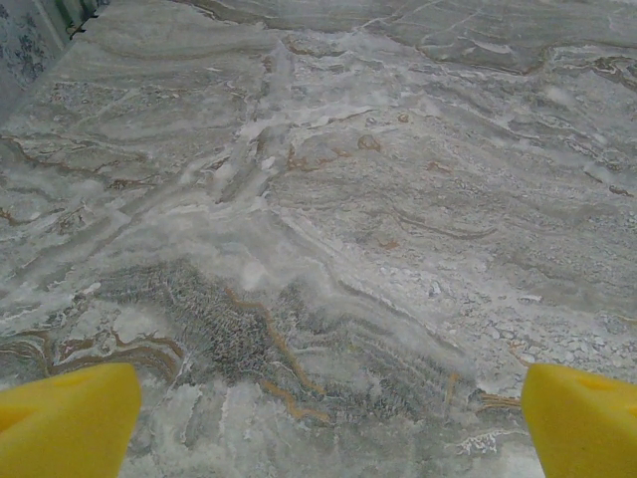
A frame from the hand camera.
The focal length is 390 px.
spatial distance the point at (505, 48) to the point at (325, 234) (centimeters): 23
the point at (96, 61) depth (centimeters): 29
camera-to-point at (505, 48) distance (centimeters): 30
